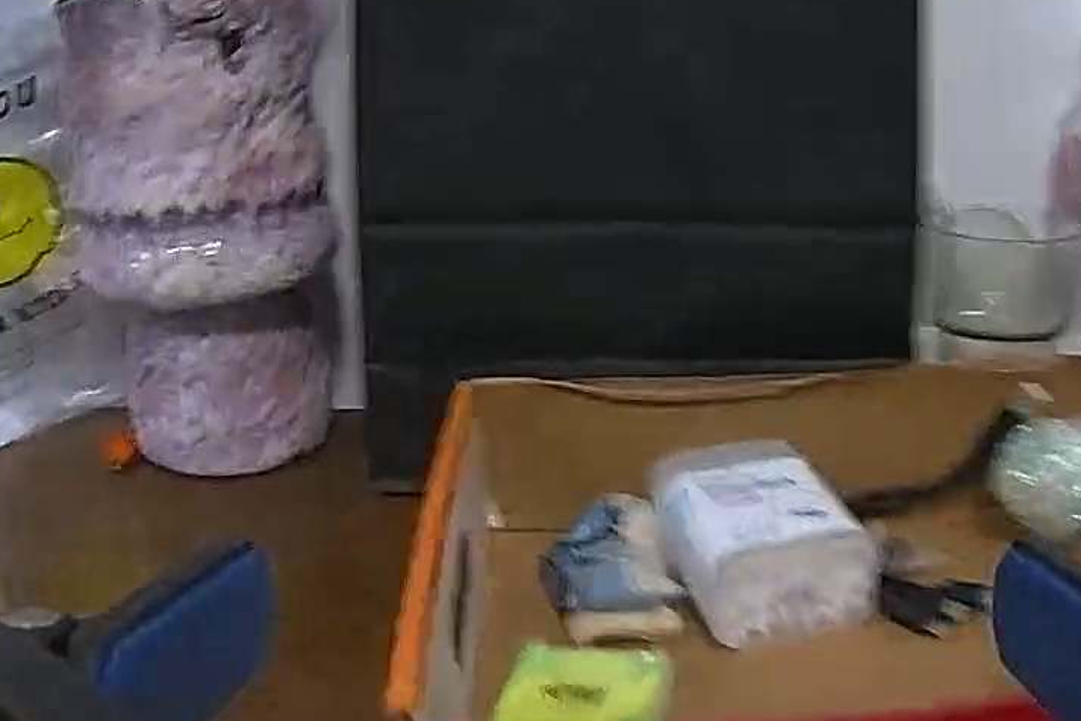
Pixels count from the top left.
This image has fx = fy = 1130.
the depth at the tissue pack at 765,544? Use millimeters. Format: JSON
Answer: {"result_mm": 389}
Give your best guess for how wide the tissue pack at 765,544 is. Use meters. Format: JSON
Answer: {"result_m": 0.070}
